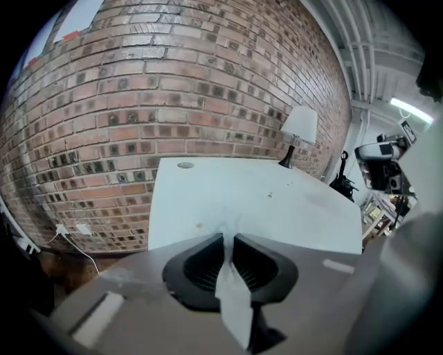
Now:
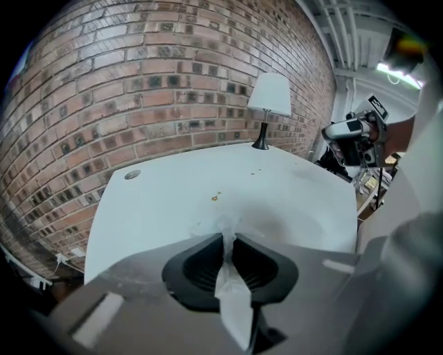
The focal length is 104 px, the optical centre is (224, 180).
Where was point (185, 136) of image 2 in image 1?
[229, 144]
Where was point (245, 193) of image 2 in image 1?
[287, 196]
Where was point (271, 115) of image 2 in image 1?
[297, 140]
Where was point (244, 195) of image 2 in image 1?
[287, 197]
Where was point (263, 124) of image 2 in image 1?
[291, 147]
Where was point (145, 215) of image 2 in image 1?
[217, 199]
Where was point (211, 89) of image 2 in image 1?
[257, 110]
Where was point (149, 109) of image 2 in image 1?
[209, 113]
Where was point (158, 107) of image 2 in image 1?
[216, 114]
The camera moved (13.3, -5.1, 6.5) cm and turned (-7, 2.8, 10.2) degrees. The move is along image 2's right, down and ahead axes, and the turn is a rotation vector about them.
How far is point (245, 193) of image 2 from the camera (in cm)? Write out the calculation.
In image 1: (287, 196)
Lens distortion: too large to triangulate
Depth by eye: about 23.7 cm
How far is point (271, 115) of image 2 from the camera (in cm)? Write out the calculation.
In image 1: (297, 140)
Lens distortion: too large to triangulate
Depth by eye: about 63.0 cm
